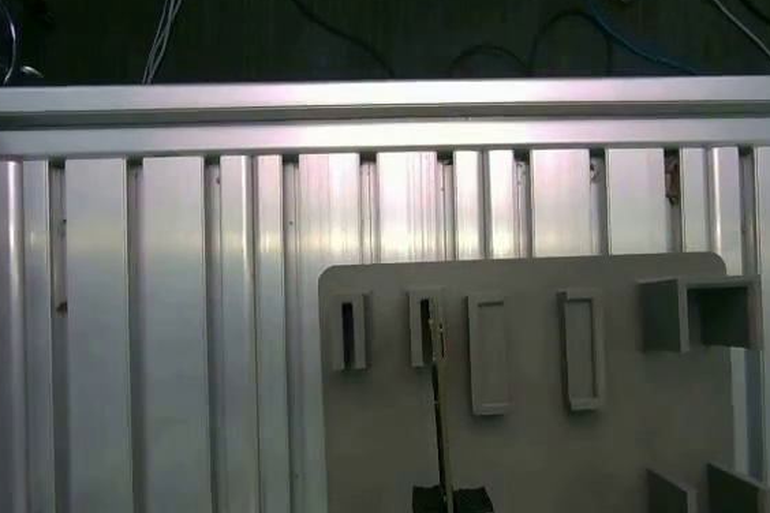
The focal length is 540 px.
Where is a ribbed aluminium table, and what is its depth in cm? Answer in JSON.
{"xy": [159, 379], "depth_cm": 27.5}
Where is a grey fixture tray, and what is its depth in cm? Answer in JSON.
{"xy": [526, 461], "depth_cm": 26.8}
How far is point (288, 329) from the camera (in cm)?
27.8
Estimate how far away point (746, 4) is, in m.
1.130
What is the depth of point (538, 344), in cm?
26.9
